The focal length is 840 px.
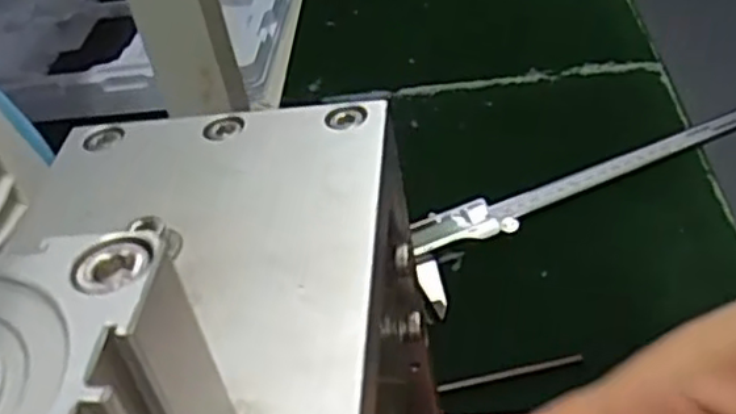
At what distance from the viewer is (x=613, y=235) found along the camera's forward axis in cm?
50.0

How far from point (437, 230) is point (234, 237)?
33.7 cm

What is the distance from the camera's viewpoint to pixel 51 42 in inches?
29.22

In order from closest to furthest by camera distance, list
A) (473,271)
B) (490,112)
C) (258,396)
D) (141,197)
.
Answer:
(258,396) → (141,197) → (473,271) → (490,112)

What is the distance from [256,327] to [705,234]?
1.309 ft

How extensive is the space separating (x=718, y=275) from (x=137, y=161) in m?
0.363

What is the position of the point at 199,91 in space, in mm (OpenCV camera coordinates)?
(-103, -72, 524)

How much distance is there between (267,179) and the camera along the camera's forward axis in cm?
18.7

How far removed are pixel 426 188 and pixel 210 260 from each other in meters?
0.449

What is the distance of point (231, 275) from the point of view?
0.548ft

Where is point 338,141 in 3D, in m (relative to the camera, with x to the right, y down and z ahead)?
(-0.007, -0.015, 0.194)

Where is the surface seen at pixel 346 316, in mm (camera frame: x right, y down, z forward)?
(-4, 19, 154)

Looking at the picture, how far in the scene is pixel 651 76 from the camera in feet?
2.017

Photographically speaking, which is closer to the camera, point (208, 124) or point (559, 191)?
point (208, 124)

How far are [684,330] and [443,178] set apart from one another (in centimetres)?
40.7

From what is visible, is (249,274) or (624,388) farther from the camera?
(624,388)

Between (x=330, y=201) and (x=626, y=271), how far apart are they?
0.338 m

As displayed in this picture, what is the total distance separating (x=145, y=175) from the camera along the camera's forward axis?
19.7 centimetres

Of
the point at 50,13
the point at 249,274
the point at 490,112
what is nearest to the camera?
the point at 249,274

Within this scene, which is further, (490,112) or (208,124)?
(490,112)

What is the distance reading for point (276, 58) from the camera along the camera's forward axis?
70.2cm

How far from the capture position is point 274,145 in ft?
0.638

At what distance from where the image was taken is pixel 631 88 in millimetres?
617
